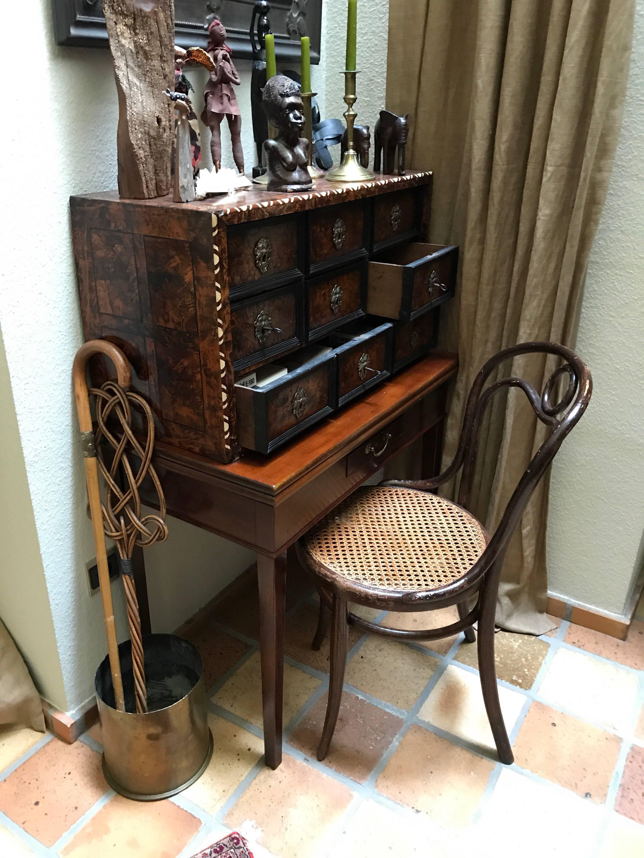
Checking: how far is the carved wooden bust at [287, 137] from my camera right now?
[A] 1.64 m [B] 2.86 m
A

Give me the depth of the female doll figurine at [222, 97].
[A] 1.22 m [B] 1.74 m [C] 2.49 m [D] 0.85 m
B

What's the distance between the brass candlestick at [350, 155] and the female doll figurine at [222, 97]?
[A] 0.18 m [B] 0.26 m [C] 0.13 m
B

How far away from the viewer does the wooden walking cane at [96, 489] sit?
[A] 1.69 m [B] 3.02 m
A

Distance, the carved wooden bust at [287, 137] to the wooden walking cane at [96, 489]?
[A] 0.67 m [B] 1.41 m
A

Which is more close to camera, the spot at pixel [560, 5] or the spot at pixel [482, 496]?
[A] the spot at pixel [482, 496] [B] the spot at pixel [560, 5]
B

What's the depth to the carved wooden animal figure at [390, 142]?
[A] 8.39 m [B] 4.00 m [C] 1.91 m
C

